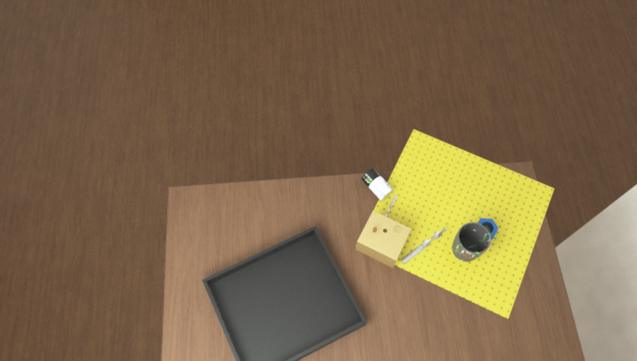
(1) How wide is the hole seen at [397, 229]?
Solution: 15 mm
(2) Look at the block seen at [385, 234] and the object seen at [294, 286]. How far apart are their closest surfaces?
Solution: 52 mm
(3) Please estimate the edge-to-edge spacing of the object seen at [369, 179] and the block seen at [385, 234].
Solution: 41 mm
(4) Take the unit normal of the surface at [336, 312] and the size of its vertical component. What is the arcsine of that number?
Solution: 90 deg
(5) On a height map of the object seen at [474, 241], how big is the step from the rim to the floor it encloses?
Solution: 67 mm
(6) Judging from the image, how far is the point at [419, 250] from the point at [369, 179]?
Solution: 169 mm
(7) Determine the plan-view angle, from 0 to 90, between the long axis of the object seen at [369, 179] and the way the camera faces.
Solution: 39 deg
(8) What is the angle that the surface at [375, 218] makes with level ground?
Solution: 0 deg
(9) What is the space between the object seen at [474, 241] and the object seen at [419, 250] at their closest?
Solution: 21 mm
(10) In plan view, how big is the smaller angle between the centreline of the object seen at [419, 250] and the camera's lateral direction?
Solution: 37 deg
